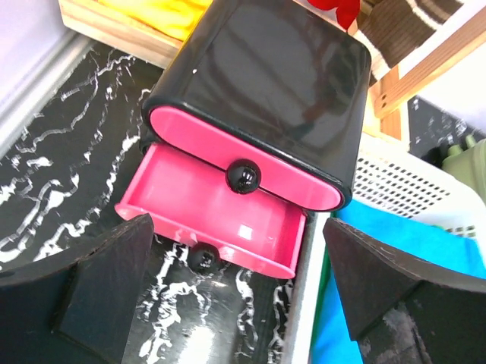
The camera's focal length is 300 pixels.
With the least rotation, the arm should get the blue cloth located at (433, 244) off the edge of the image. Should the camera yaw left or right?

left

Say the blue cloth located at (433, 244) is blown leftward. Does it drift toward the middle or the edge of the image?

the middle

